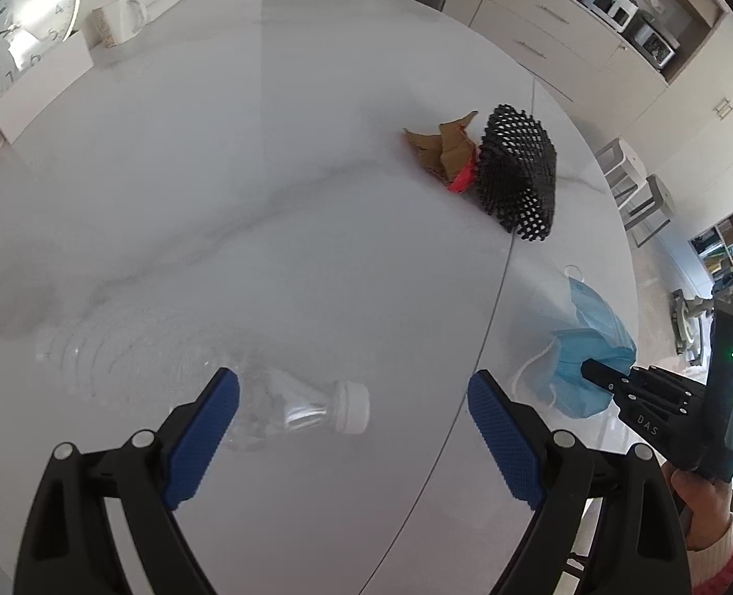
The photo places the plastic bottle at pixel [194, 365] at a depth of 0.192 m.
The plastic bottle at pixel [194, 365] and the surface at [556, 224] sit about 0.387 m from each other.
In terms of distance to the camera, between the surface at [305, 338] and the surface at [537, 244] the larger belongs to the surface at [537, 244].
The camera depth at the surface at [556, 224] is 0.315 m.
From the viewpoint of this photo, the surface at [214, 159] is 0.244 m away.
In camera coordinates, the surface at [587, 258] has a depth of 0.312 m.
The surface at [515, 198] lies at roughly 0.257 m from the camera.
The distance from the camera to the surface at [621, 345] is 0.206 m.
